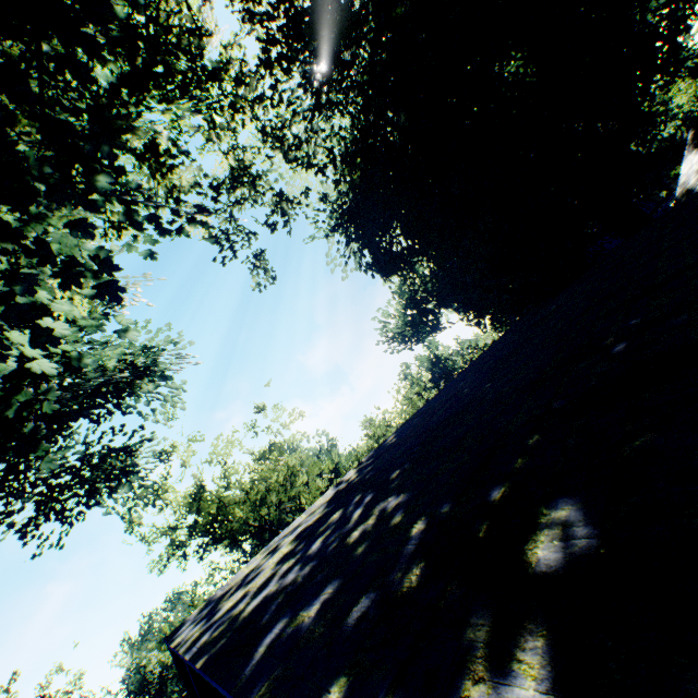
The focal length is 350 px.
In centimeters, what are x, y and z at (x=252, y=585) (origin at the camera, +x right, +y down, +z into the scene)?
(-112, 274, 405)

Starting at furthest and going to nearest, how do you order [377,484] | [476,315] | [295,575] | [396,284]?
[476,315], [396,284], [377,484], [295,575]

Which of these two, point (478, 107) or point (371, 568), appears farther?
point (478, 107)

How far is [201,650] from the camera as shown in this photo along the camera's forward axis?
10.4ft

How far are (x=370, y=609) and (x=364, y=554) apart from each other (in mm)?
767

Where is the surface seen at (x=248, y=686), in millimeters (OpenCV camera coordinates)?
(-607, 2033, 2102)

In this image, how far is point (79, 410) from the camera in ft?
67.6

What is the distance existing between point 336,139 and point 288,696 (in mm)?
18896

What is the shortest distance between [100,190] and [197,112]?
3884 millimetres

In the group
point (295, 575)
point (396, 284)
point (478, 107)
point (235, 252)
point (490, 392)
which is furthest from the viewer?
point (396, 284)

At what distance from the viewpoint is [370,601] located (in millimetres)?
2084

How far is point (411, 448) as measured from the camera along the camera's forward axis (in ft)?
17.0

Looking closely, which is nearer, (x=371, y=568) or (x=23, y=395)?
(x=371, y=568)

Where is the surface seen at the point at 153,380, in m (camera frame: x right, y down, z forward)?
(-12.14, 1.93, 21.64)

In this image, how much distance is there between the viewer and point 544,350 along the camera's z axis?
539cm

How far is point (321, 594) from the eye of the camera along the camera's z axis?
2.61 m

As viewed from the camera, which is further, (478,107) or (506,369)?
(478,107)

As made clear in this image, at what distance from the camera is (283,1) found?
427 centimetres

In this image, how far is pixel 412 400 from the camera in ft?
236

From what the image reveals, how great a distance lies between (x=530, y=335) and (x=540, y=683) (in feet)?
25.7

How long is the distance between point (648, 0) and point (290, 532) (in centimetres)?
2597

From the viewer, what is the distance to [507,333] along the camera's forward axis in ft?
39.3

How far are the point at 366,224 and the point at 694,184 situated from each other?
16496mm
